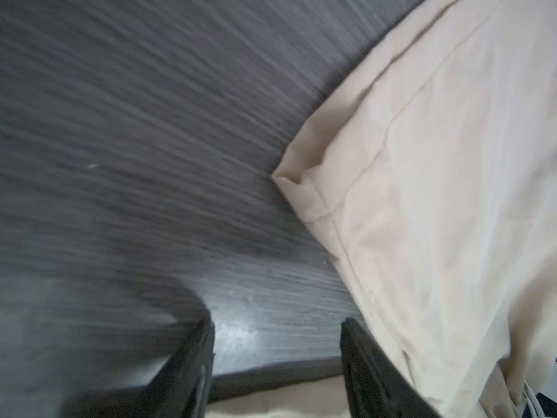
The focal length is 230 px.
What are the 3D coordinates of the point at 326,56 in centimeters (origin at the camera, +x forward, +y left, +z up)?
(9.6, -2.0, 6.0)

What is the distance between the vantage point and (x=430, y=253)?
154 mm

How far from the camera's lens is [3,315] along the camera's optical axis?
0.065m

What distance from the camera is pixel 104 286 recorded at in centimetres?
7.6

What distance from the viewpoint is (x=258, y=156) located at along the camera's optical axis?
3.65 inches

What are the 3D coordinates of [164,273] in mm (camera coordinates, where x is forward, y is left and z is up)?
(85, 41, -22)

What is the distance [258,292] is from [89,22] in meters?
0.104

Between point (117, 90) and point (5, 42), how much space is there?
0.90 inches

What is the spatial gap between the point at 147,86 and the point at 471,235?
0.220 metres

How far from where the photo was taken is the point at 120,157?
0.229 feet

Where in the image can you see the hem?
[327,218]

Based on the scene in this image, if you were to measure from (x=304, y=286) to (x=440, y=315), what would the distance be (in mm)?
122

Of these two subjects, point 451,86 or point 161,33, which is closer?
point 161,33

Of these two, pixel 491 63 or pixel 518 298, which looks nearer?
pixel 491 63

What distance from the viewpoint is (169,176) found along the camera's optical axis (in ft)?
0.256

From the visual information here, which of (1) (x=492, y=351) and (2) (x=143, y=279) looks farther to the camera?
(1) (x=492, y=351)

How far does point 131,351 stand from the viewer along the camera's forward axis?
3.34 inches

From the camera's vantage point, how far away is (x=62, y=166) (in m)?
0.064
